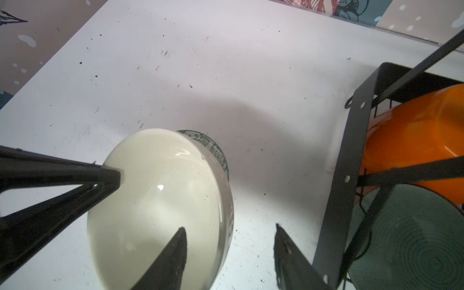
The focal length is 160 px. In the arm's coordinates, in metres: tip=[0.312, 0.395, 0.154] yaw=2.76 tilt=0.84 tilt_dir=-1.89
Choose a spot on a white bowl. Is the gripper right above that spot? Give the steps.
White bowl: pixel (173, 192)
Going straight down, the gripper lands at: (230, 233)
Offset right in the picture ~ -0.056 m
Offset up in the picture ~ 0.027 m
Picture right, in the arm's axes = (cos(yaw), sin(yaw)) = (cos(2.76), sin(2.76)) = (-0.928, 0.372)
Picture up, in the arm's axes = (-sin(yaw), cos(yaw)) = (-0.372, -0.928)
Move = offset right * picture right + offset up * picture up = -0.056 * (-0.928, 0.372) + 0.027 * (-0.372, -0.928) = (0.042, -0.046) m
Goal = tip + move = (0.312, 0.395) + (0.042, -0.046) = (0.354, 0.349) m
Length of the move = sqrt(0.042**2 + (-0.046)**2) = 0.062 m
Lined up (within 0.02 m)? 0.062 >= 0.02, so no
